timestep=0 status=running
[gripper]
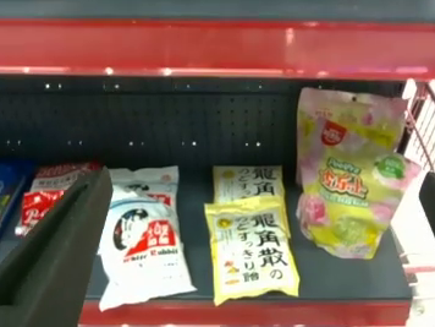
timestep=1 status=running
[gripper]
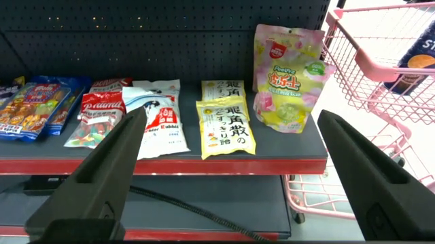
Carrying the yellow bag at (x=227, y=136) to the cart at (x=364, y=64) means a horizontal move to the right in the frame.
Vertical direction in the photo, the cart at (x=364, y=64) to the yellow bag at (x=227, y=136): down.
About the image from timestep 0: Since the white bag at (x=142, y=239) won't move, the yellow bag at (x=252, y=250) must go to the left in the image to meet it.
